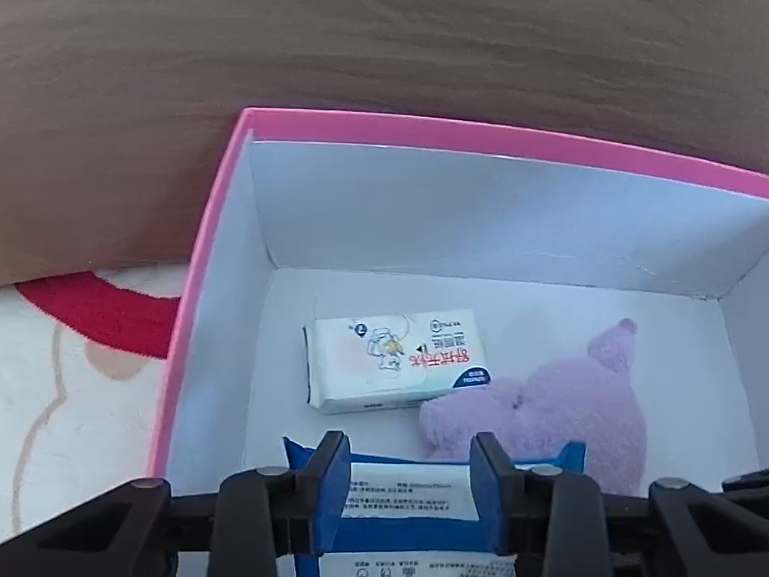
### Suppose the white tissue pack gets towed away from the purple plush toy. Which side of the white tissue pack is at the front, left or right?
Left

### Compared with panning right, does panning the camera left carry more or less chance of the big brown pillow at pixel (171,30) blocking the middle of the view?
More

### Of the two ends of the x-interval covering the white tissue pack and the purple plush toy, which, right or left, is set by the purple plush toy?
Right

